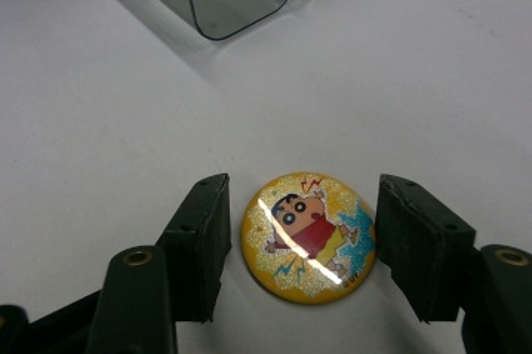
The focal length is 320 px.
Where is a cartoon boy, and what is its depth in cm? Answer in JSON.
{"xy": [297, 211], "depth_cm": 10.5}
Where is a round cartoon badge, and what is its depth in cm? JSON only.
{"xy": [308, 234], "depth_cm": 10.2}
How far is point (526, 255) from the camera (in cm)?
6.2
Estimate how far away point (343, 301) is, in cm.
9.8
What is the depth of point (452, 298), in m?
0.07
